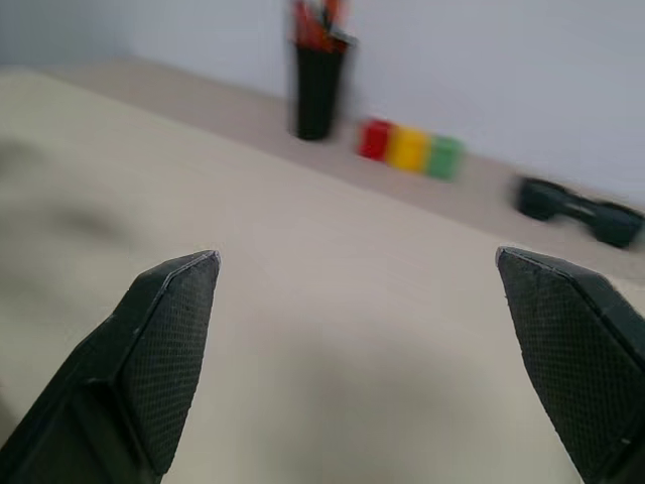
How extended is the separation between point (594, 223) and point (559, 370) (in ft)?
1.380

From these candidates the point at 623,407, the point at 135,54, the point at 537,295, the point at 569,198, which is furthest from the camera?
the point at 135,54

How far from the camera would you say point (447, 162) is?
0.485 meters

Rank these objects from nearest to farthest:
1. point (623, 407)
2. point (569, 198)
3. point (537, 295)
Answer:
1. point (623, 407)
2. point (537, 295)
3. point (569, 198)

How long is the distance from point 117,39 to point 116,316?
3.085ft

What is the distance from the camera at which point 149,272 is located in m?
0.078

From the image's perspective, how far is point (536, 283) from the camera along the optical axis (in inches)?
3.32

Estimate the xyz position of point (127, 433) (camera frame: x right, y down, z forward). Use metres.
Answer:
(-0.029, 0.029, 0.060)

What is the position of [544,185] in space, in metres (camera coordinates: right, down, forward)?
(0.253, -0.064, 0.444)

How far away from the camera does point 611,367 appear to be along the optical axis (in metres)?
0.062

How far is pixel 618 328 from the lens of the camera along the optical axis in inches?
2.45

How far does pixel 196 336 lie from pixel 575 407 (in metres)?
0.074

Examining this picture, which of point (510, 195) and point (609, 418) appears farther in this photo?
point (510, 195)

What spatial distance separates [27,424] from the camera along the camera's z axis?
0.052 metres

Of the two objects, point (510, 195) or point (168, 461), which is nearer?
point (168, 461)

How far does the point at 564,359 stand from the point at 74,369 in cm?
8.3

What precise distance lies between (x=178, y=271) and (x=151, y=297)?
1.0cm

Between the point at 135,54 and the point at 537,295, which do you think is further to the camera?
the point at 135,54

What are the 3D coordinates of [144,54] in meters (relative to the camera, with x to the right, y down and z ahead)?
(-0.352, -0.379, 0.801)

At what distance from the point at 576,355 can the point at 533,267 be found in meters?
0.022

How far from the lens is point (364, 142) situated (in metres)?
0.519

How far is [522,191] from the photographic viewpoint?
1.460 ft

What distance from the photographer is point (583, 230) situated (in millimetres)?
407
